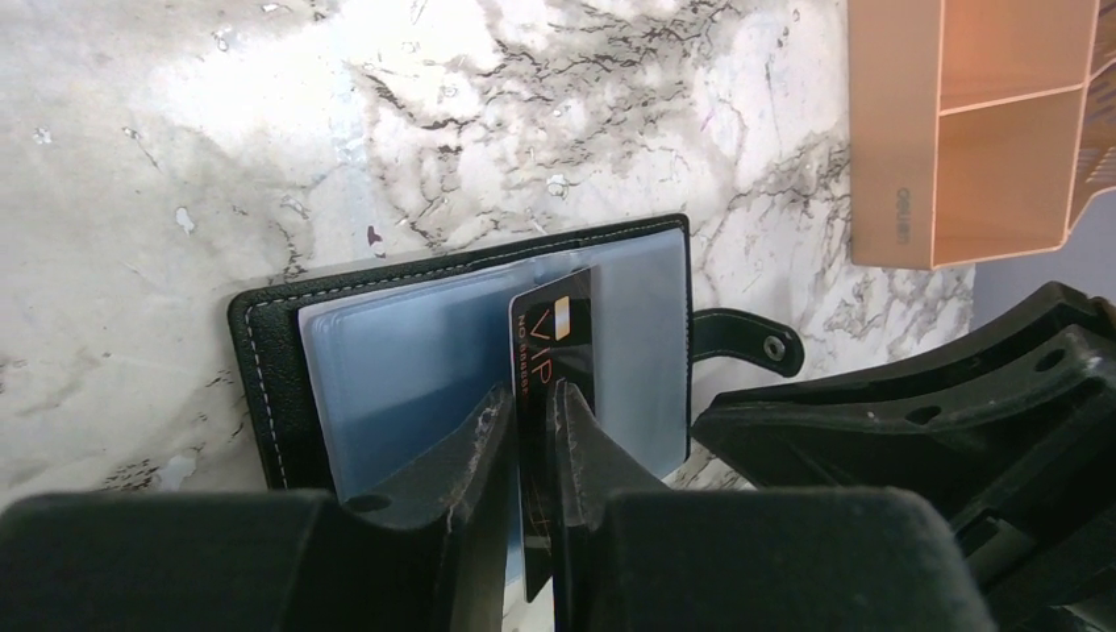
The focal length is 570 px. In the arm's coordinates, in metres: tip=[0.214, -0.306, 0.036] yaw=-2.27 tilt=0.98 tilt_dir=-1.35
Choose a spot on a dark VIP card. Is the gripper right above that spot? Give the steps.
Dark VIP card: at (552, 310)
Where the gripper would land: (482, 378)
Gap right in the image ≈ 0.004 m
Gap up in the image ≈ 0.022 m
Image right, in the arm's axes = (cos(yaw), sin(yaw)) = (cos(-2.27), sin(-2.27)) = (-0.644, -0.765)
Image up, in the arm's axes = (-sin(yaw), cos(yaw)) = (0.765, -0.644)
Move = gap right × image right + gap up × image up = 0.004 × (-0.644, -0.765) + 0.022 × (0.765, -0.644) = (0.014, -0.017) m
Target = tip + move = (0.214, -0.306) + (0.014, -0.017) = (0.228, -0.323) m
Length of the move = √(0.014² + (-0.017)²) = 0.022 m
Lined up (within 0.02 m)? 0.022 ≥ 0.02, so no
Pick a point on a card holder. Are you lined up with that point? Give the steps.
Card holder: at (723, 332)
Where the gripper would land: (482, 378)
Gap right in the image ≈ 0.109 m
Gap up in the image ≈ 0.003 m
Image right, in the arm's axes = (cos(yaw), sin(yaw)) = (cos(-2.27), sin(-2.27)) = (-0.644, -0.765)
Image up, in the arm's axes = (-sin(yaw), cos(yaw)) = (0.765, -0.644)
Move = gap right × image right + gap up × image up = 0.109 × (-0.644, -0.765) + 0.003 × (0.765, -0.644) = (-0.068, -0.085) m
Target = tip + move = (0.214, -0.306) + (-0.068, -0.085) = (0.146, -0.391) m
Length of the move = √((-0.068)² + (-0.085)²) = 0.109 m
Lined up (within 0.02 m)? 0.109 ≥ 0.02, so no
